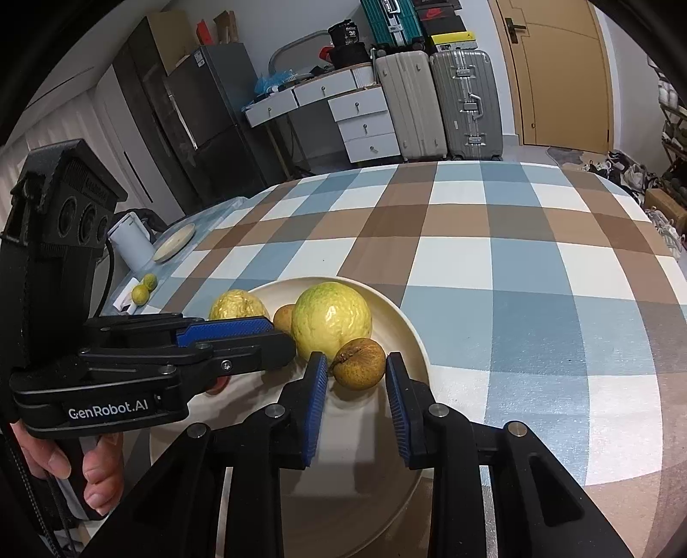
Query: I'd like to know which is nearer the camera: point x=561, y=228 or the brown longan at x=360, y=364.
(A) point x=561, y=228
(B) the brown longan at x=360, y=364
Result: (B)
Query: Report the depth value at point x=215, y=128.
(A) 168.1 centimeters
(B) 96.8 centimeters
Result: (A)
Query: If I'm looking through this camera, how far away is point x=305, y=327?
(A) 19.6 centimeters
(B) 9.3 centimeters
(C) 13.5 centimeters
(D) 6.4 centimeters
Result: (C)
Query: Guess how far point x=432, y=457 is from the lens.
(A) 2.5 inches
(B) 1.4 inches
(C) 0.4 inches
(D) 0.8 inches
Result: (A)
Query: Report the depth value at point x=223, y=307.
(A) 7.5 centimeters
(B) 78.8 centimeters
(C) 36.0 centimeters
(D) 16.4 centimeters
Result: (D)
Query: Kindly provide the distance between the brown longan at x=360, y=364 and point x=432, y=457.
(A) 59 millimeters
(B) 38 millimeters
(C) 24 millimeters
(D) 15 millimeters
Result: (A)
